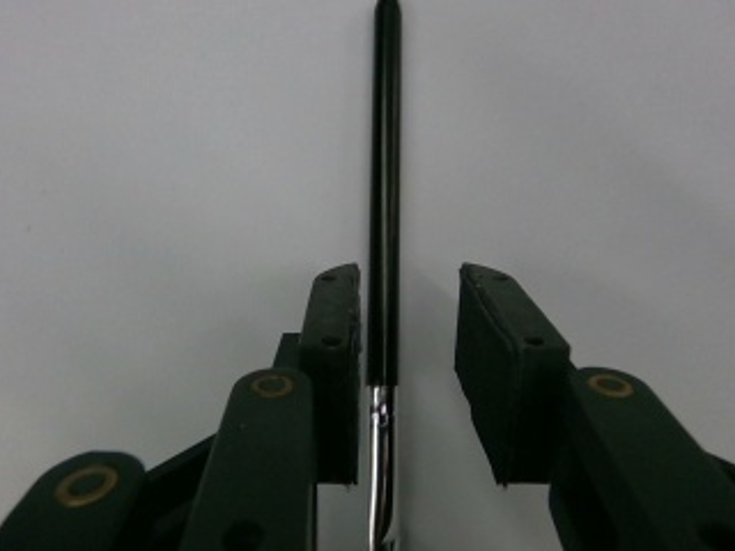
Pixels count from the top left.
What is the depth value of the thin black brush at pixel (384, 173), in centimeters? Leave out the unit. 13
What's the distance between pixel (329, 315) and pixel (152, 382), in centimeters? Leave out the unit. 6
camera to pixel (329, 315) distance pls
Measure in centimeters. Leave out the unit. 8
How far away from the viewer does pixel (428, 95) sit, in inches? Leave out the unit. 5
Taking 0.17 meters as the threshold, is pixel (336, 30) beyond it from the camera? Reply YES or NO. NO
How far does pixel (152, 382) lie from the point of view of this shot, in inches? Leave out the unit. 5
